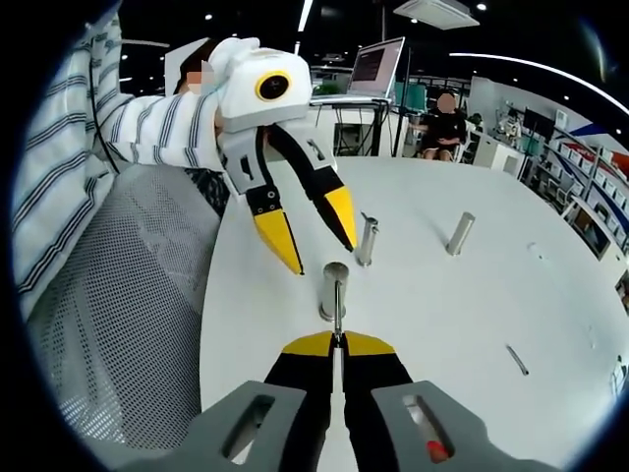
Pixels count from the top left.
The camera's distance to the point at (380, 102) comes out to 51.2 cm.
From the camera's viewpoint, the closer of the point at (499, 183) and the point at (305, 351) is the point at (305, 351).
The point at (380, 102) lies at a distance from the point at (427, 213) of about 40.2 cm.
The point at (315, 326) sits 18.7 cm from the camera.
